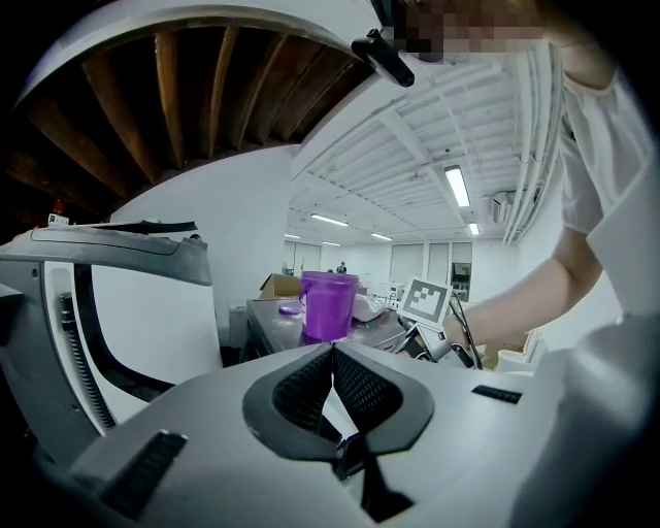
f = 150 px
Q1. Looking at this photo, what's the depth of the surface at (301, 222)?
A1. 4.34 metres

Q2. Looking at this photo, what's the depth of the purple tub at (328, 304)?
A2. 0.37 metres

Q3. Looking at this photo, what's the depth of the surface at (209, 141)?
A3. 0.85 metres

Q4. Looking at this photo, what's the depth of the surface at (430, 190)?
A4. 2.43 metres

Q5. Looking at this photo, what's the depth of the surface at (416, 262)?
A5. 4.88 metres

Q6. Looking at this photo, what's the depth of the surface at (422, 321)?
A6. 0.19 metres

